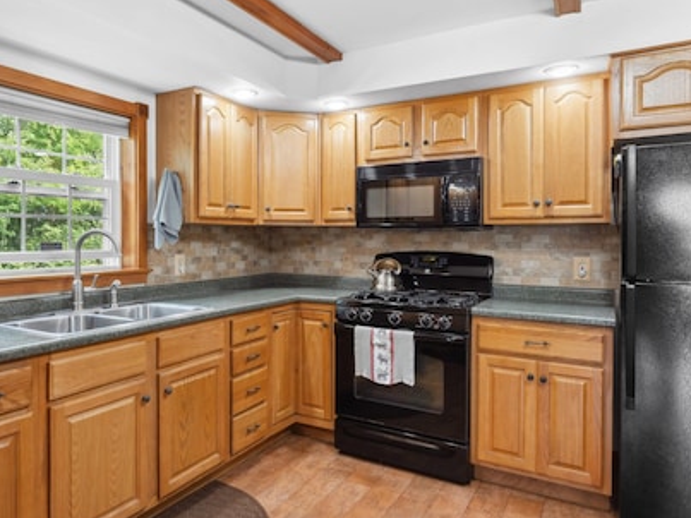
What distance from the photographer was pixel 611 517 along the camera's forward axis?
2669 mm

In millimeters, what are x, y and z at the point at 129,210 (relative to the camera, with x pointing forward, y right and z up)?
(2953, -1264, 285)

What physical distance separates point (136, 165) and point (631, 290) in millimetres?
2565

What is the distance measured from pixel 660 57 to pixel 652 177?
24.6 inches

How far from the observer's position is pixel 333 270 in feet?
12.9

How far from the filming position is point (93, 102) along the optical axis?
105 inches

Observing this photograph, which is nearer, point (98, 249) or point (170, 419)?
point (170, 419)

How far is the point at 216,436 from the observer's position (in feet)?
8.87

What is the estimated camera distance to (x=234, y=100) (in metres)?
3.21

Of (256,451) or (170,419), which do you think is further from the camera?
(256,451)

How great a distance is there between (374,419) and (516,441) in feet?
2.44

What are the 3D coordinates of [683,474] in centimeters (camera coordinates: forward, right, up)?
(234, 135, -87)

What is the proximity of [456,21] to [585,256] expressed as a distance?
1495mm

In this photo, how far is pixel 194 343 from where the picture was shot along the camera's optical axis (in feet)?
8.30

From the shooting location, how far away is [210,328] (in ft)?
8.65

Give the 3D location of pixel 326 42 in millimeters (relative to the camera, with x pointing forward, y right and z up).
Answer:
(3042, -119, 1265)

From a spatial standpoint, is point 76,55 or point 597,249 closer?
point 76,55

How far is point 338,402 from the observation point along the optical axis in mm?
3175

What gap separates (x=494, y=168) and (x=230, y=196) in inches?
61.2

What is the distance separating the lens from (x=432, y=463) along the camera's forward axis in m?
2.94

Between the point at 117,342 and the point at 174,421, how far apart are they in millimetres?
543
